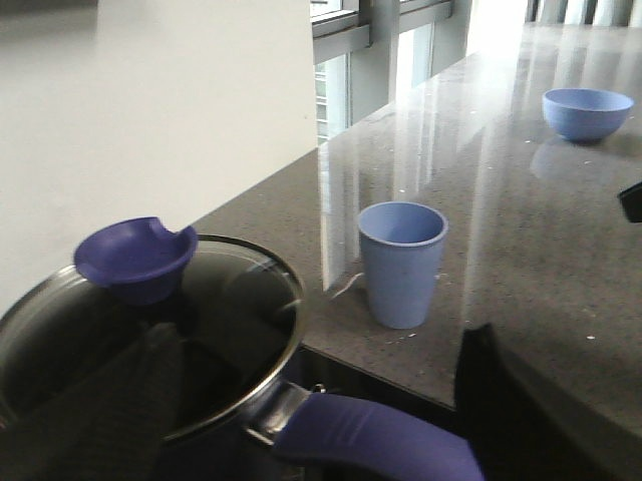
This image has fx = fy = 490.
If x increases rightward in the image, is the image x of the pale blue ribbed cup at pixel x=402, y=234 minus the image x of the lid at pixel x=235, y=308 positive or negative? Answer: Positive
From the camera's viewpoint, on which side of the lid is the pale blue ribbed cup located: left or right? Answer: Right
Measuring in pixels up from the bottom edge of the photo, is the lid at a lesser height than the pale blue ribbed cup? Answer: Yes
Want the small blue bowl at pixel x=583, y=114 closer to the image centre? Push it from which side, left or right? Answer: Right
Would a stick that only spans the distance from the camera to the pale blue ribbed cup be long enough to touch the lid from the camera? Answer: Yes
If you moved straight from the lens to each object at the same pace, which trip, to the lid or the pale blue ribbed cup, would be quicker? Answer: The lid
